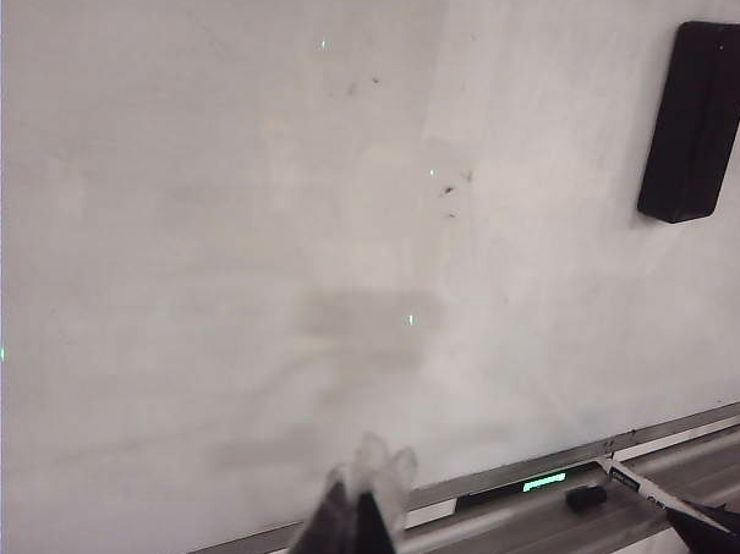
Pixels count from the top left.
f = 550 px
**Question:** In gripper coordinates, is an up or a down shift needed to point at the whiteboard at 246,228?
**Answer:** Up.

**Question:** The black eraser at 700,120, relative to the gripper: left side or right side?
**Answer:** Right.

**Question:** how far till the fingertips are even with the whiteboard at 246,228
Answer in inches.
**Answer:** 3.4 inches.

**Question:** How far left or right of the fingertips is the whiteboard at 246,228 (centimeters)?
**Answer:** Left 5.8 centimeters.

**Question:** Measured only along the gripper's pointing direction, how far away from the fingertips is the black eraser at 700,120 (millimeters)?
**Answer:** 207 millimeters.

